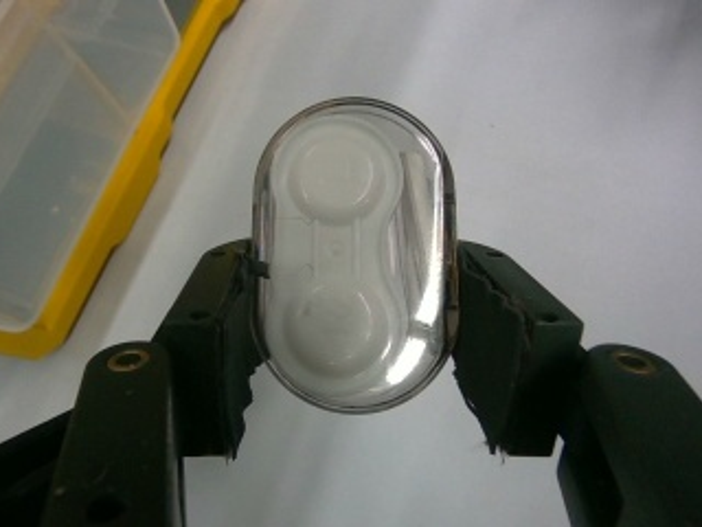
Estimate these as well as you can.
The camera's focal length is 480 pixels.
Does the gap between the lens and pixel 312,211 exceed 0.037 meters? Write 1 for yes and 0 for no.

1

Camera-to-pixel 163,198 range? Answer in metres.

The camera is 0.277 meters from pixel 163,198.

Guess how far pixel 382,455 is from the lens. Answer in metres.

Roughly 0.229 meters.

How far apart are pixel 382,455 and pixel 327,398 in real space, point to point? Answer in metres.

Looks like 0.167 meters.

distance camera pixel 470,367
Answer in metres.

It's 0.087 meters away.

